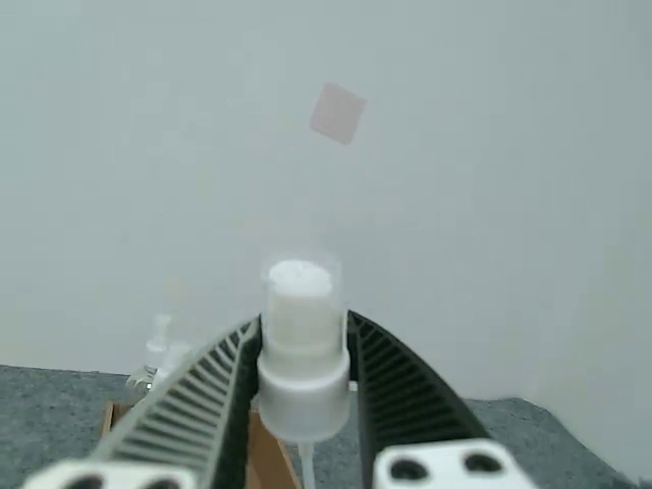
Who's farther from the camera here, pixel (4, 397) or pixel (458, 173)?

pixel (458, 173)

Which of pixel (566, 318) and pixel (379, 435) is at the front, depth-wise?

pixel (379, 435)

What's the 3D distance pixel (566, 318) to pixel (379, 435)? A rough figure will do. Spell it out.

thirty-six inches

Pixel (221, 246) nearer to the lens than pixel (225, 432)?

nope

